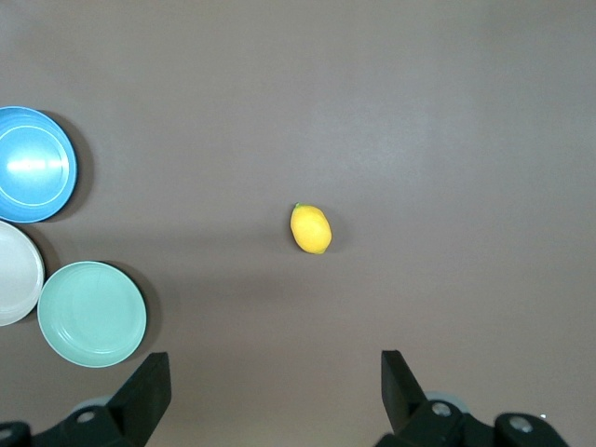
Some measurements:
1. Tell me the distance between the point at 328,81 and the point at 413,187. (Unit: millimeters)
228 millimeters
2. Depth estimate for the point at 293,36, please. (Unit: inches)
23.1 inches
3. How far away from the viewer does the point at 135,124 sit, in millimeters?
620 millimeters
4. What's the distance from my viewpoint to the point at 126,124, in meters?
0.621 meters
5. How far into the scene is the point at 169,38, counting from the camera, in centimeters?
59.8 centimeters
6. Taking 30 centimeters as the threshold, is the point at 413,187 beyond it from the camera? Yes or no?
Yes
